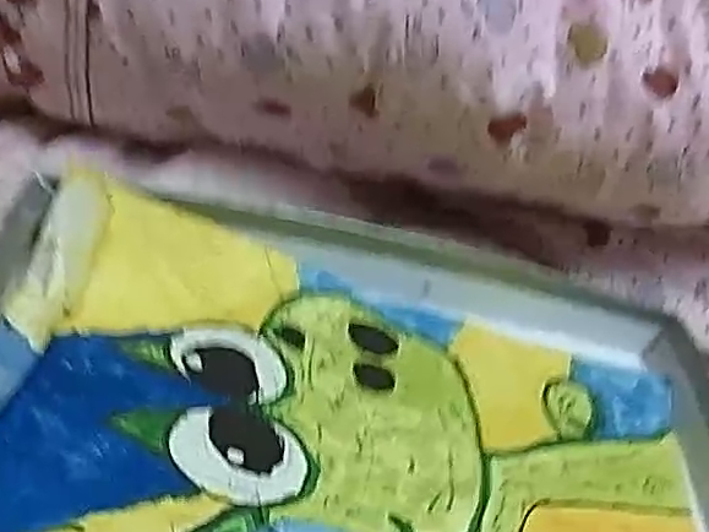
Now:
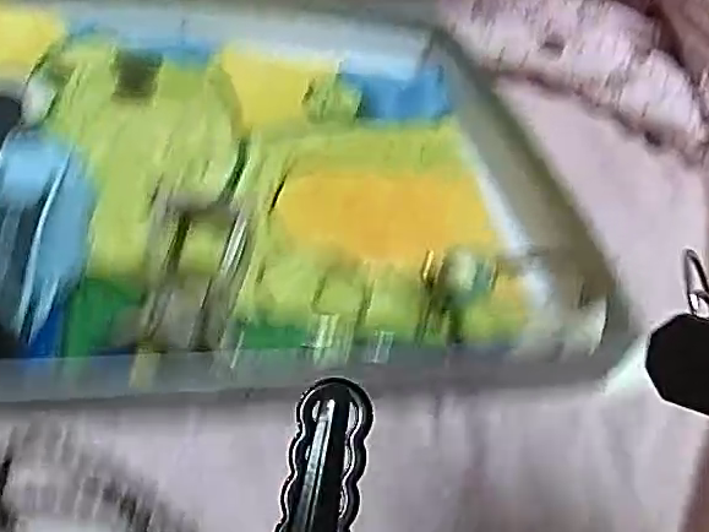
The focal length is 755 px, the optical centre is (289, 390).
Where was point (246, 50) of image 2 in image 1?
[485, 329]
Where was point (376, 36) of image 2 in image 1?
[610, 323]
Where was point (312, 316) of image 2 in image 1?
out of view
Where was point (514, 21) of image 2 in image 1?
out of view
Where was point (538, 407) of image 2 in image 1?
out of view
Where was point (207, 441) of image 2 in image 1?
out of view
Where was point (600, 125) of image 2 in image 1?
out of view
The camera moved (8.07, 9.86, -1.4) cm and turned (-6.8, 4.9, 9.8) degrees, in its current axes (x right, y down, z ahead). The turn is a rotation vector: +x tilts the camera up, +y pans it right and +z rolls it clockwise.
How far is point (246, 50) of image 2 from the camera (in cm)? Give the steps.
Match in image 1: (485, 329)
Lens distortion: too large to triangulate
Depth by eye ~ 38.7 cm
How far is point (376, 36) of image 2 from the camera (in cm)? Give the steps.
Match in image 1: (610, 323)
Lens distortion: too large to triangulate
Depth by eye ~ 40.5 cm
